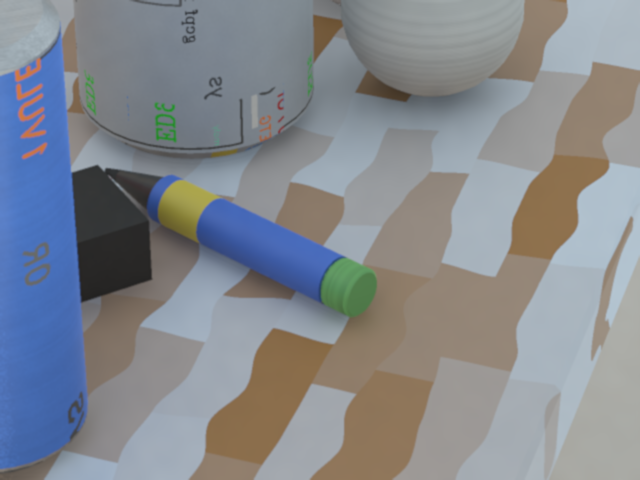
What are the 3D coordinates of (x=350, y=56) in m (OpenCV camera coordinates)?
(0.011, -0.064, 0.920)

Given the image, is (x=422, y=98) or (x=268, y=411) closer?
(x=268, y=411)

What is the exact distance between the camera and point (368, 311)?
0.796 meters

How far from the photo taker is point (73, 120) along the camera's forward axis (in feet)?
2.908

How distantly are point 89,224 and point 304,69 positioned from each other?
0.109 m

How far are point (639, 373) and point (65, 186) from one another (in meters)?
1.217

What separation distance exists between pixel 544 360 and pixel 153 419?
116mm

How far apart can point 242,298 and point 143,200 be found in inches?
2.06

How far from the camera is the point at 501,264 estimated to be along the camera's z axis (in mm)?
816

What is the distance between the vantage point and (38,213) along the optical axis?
69.0 centimetres

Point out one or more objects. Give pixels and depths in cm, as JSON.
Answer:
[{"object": "marker", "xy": [252, 240], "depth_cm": 80.4}]

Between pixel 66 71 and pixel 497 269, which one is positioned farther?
pixel 66 71

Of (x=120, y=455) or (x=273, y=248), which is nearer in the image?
(x=120, y=455)

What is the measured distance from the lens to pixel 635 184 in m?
0.852

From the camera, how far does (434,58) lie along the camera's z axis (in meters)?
0.863

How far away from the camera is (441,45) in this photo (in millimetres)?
861

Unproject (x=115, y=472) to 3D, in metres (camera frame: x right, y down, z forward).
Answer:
(-0.057, 0.064, 0.735)

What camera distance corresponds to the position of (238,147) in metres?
0.860
